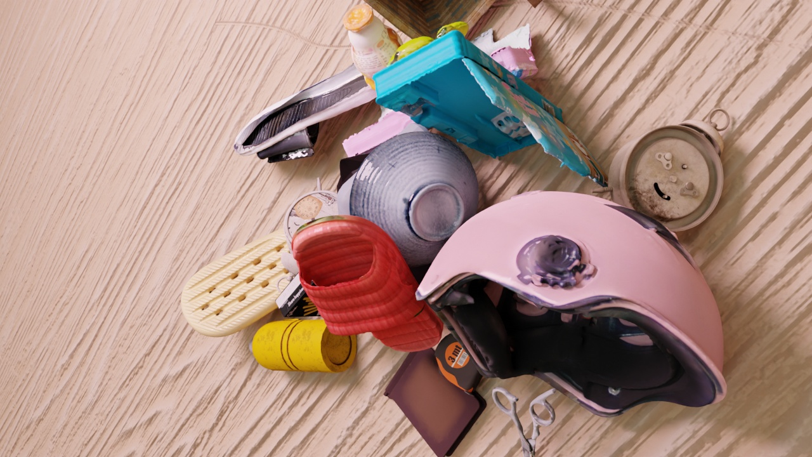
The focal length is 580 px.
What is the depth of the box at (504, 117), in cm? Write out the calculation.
Endpoints: (375, 74), (607, 185)
Physical size ≈ 24.1 cm
Size in the image = sqrt((607 - 375)^2 + (185 - 74)^2) = 257 px
Depth = focal length * physical size / size in the image = 580 * 24.1 / 257 = 54.4 cm
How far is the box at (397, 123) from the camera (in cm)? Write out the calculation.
Endpoints: (341, 144), (531, 50)
Physical size ≈ 24.8 cm
Size in the image = sqrt((531 - 341)^2 + (144 - 50)^2) = 212 px
Depth = focal length * physical size / size in the image = 580 * 24.8 / 212 = 67.8 cm
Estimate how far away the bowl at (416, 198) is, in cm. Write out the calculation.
Endpoints: (453, 142), (383, 230)
Physical size ≈ 10.6 cm
Size in the image = sqrt((453 - 383)^2 + (230 - 142)^2) = 112 px
Depth = focal length * physical size / size in the image = 580 * 10.6 / 112 = 54.9 cm
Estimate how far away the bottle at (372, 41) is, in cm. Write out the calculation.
Endpoints: (343, 18), (388, 65)
Physical size ≈ 7.7 cm
Size in the image = sqrt((388 - 343)^2 + (65 - 18)^2) = 65 px
Depth = focal length * physical size / size in the image = 580 * 7.7 / 65 = 68.7 cm
